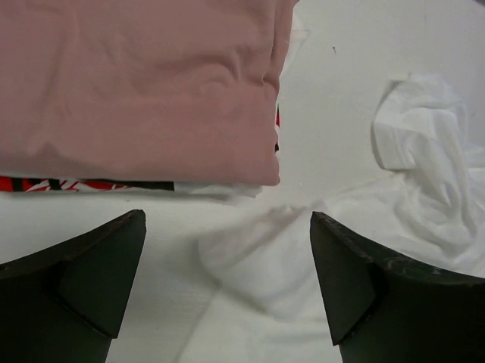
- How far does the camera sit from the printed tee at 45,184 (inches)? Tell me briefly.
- Maybe 9.1 in.
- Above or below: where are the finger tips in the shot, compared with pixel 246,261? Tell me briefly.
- In the shot, the finger tips are above pixel 246,261.
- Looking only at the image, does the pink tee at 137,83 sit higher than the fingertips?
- Yes.
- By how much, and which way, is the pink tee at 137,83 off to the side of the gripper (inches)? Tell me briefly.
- It's 2.6 in to the left.
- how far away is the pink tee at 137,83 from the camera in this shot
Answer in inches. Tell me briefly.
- It's about 8.2 in away.
